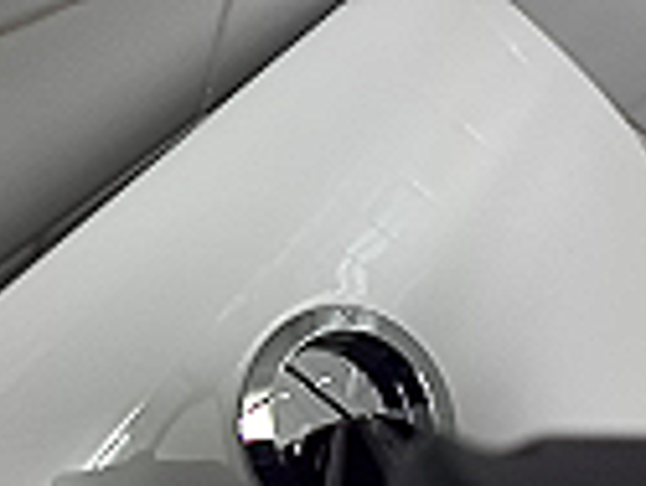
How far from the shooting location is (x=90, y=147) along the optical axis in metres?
0.15

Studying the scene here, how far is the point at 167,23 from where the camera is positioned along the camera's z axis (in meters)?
0.14

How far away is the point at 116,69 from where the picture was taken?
0.14 meters

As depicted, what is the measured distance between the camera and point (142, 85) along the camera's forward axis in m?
0.15

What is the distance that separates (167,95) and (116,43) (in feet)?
0.14

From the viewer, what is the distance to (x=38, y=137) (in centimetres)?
12.4

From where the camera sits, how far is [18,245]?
0.15m

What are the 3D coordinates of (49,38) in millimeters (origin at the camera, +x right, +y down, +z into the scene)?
(-66, -49, 106)

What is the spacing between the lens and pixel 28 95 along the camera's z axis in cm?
11.1

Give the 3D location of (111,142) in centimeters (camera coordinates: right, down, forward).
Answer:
(-7.5, -3.6, 15.8)

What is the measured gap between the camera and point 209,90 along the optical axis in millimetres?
196
